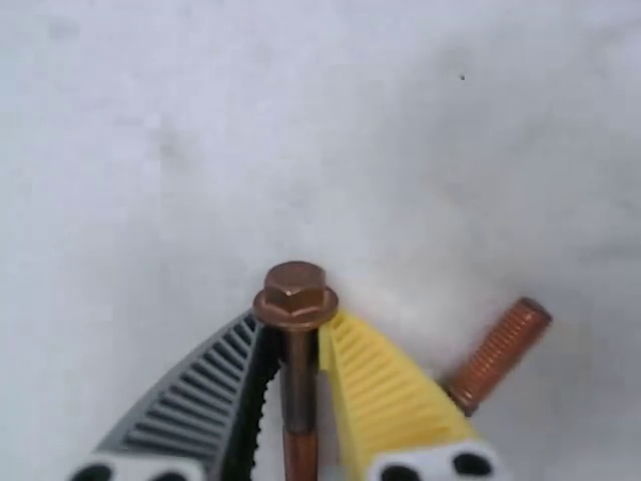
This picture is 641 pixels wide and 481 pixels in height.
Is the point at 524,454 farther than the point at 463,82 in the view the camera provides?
Yes

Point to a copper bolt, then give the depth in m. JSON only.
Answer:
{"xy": [296, 301], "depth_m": 0.112}

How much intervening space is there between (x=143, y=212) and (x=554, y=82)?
0.360 feet

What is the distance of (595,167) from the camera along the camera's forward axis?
105 mm

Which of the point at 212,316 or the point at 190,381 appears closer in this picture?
the point at 190,381

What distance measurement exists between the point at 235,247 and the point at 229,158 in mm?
25

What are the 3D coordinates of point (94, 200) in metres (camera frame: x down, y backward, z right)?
(-0.012, -0.131, -0.066)

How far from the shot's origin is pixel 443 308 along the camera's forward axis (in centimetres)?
12.5

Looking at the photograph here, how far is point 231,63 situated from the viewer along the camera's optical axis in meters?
0.11

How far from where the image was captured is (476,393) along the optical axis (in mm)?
126

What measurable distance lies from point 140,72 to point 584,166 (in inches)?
4.36

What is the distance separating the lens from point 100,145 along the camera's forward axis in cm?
12.5

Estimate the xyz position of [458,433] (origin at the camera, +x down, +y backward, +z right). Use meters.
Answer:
(0.036, -0.086, 0.026)

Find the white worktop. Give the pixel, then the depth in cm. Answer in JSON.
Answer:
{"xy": [321, 120], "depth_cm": 11.3}

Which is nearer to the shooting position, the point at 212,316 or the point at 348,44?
the point at 348,44

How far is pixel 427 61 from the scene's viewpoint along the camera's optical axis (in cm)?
10.4

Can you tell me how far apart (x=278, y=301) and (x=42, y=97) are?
85mm

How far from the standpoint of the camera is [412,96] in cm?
10.7

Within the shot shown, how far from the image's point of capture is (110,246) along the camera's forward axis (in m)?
0.14
